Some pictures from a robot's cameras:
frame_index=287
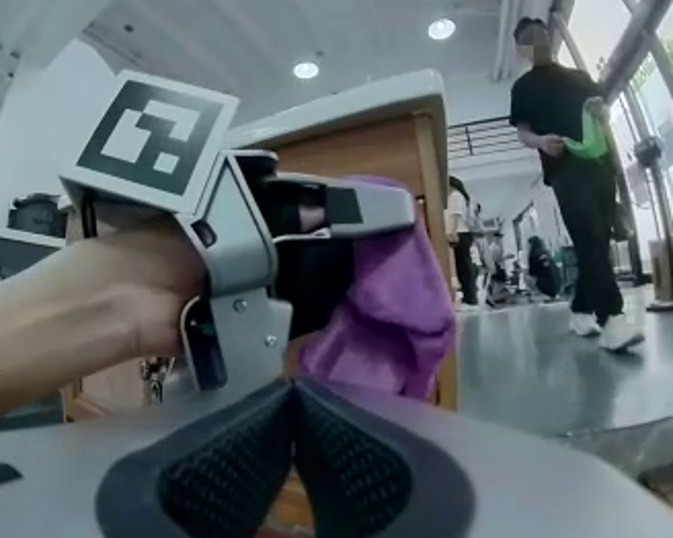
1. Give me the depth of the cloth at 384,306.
0.19 metres.
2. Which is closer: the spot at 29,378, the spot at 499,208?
The spot at 29,378.
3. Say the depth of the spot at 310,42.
5.50 metres.
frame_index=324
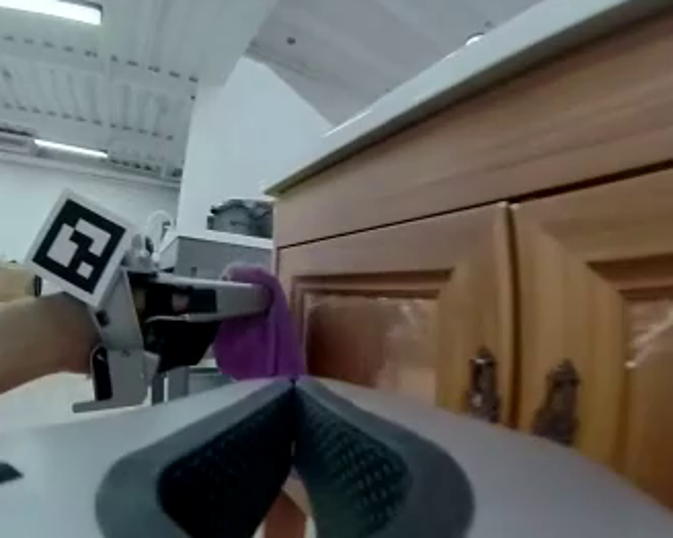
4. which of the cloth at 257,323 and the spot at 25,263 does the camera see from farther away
The cloth at 257,323.
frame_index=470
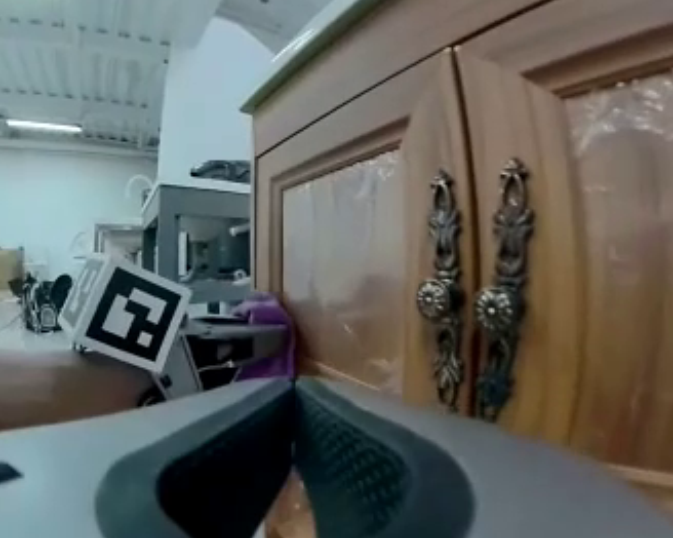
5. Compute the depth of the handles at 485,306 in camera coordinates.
0.15 metres.
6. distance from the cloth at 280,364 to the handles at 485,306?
0.22 metres.
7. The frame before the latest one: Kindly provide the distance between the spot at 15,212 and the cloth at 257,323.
5.69 metres.
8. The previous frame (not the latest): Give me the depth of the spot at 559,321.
0.14 metres.
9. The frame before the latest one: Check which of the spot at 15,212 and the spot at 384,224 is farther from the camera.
The spot at 15,212.
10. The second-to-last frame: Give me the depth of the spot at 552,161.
0.14 metres.
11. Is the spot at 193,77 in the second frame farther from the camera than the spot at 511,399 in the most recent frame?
Yes.
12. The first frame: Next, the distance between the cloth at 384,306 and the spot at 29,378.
0.19 metres.
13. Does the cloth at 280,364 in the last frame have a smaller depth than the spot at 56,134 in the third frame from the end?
Yes.
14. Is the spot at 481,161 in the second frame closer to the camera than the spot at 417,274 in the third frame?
Yes.
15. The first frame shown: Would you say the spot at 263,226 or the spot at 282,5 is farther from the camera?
The spot at 282,5.
